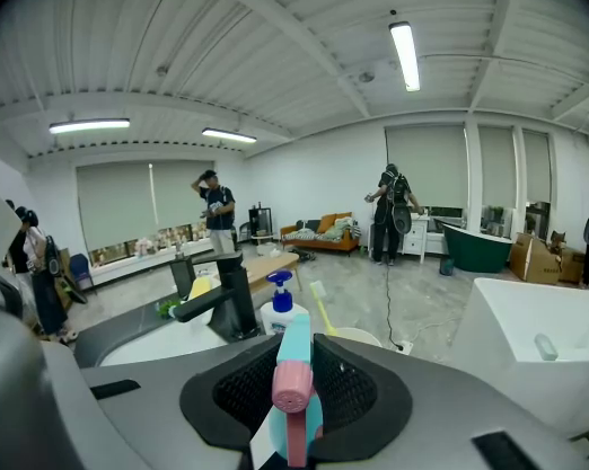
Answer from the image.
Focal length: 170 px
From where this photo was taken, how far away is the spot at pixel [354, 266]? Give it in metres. 2.609 m
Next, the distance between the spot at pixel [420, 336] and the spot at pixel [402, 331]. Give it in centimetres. 15.1 cm
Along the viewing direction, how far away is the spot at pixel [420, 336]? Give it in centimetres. 100.3 cm
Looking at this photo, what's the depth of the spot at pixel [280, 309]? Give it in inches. 8.6 in
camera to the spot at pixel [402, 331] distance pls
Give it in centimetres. 109.9 cm
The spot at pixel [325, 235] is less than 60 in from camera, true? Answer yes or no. No
